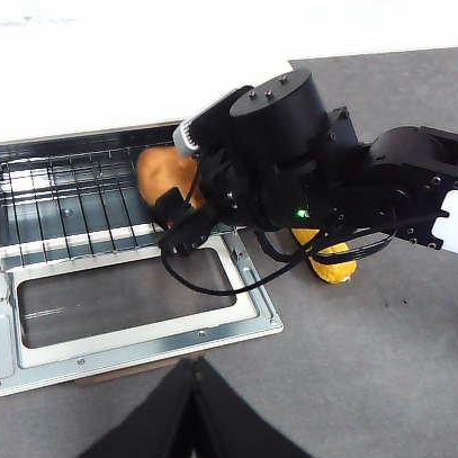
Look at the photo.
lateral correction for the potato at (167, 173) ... left by 1.0 in
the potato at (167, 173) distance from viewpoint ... 18.9 in
